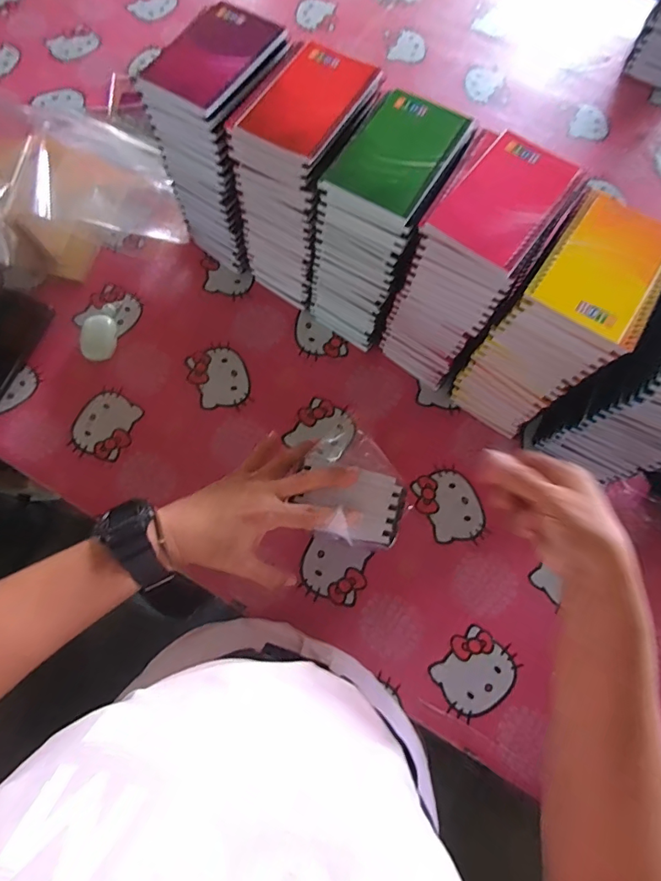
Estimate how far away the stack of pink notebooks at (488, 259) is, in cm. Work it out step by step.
Endpoints: (534, 146), (398, 367)
Real span: about 27.9 cm
Span in pixels = sqrt((534 - 398)^2 + (367 - 146)^2) = 259 px
Focal length: about 440 px
Distance from the camera = focal length * real span / span in pixels = 440 * 27.9 / 259 = 47.4 cm
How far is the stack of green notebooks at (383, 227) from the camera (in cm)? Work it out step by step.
Endpoints: (425, 99), (319, 323)
Real span: about 27.4 cm
Span in pixels = sqrt((425 - 319)^2 + (323 - 99)^2) = 248 px
Distance from the camera = focal length * real span / span in pixels = 440 * 27.4 / 248 = 48.6 cm
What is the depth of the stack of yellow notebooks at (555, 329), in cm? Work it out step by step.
Endpoints: (649, 217), (496, 429)
Real span: about 27.2 cm
Span in pixels = sqrt((649 - 496)^2 + (429 - 217)^2) = 261 px
Distance from the camera = focal length * real span / span in pixels = 440 * 27.2 / 261 = 45.9 cm
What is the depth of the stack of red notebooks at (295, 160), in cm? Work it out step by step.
Endpoints: (332, 50), (255, 281)
Real span: about 27.8 cm
Span in pixels = sqrt((332 - 255)^2 + (281 - 50)^2) = 243 px
Distance from the camera = focal length * real span / span in pixels = 440 * 27.8 / 243 = 50.3 cm
